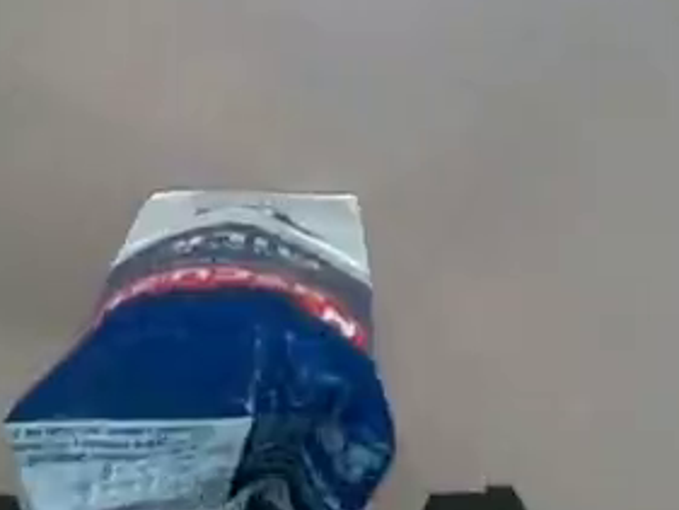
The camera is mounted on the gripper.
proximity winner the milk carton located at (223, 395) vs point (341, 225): the milk carton located at (223, 395)
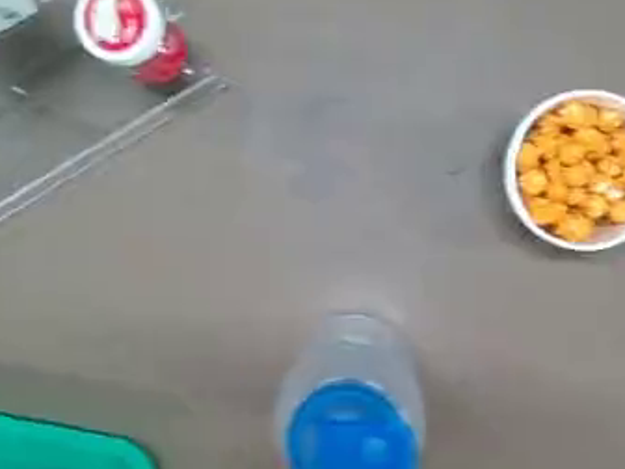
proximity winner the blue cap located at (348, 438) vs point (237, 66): the blue cap located at (348, 438)
